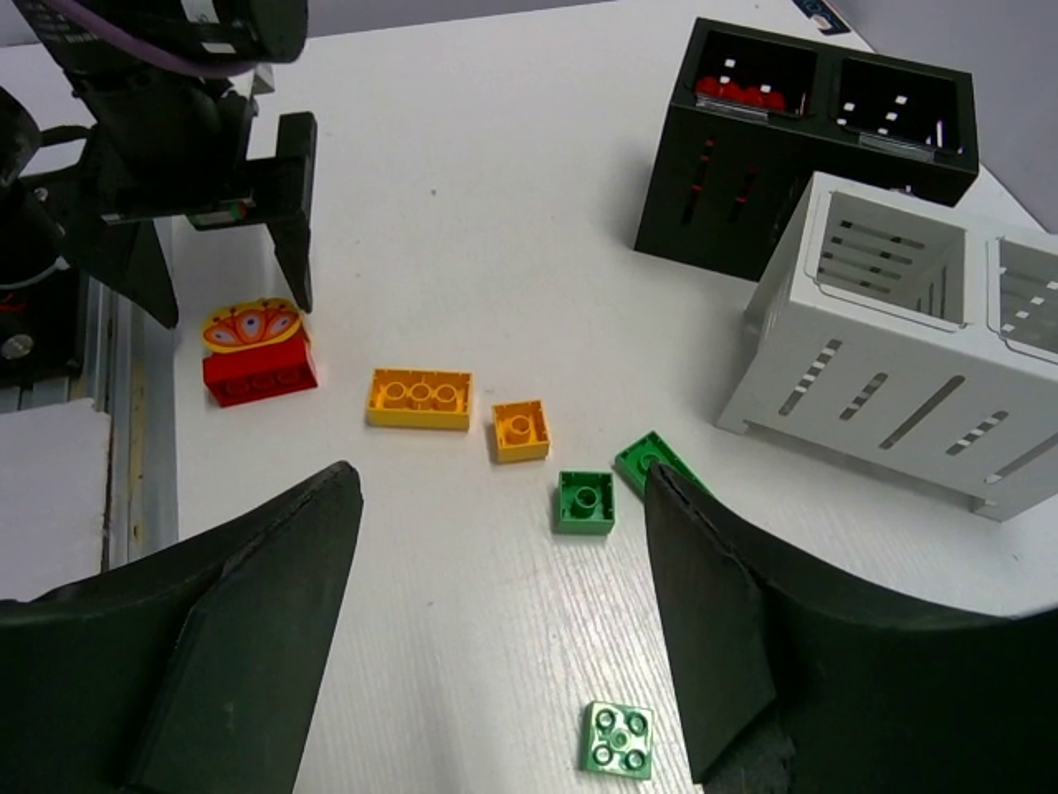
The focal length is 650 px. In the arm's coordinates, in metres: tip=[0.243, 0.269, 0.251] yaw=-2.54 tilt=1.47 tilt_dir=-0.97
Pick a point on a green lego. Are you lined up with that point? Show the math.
Green lego: pixel (619, 731)
Going straight down, the gripper lands at: (490, 678)
Gap right in the picture ≈ 0.065 m
Gap up in the picture ≈ -0.027 m
Picture right, in the arm's axes = (cos(yaw), sin(yaw)) = (cos(-2.54), sin(-2.54)) = (-0.824, -0.566)
Picture up, in the arm's axes = (-sin(yaw), cos(yaw)) = (0.566, -0.824)
Move = gap right · picture right + gap up · picture up = 0.065 · (-0.824, -0.566) + (-0.027) · (0.566, -0.824) = (-0.069, -0.015) m
Target = tip + move = (0.243, 0.269) + (-0.069, -0.015) = (0.174, 0.254) m
Length of the move = √((-0.069)² + (-0.015)²) = 0.071 m
Lined up (within 0.02 m)? 0.071 ≥ 0.02, so no
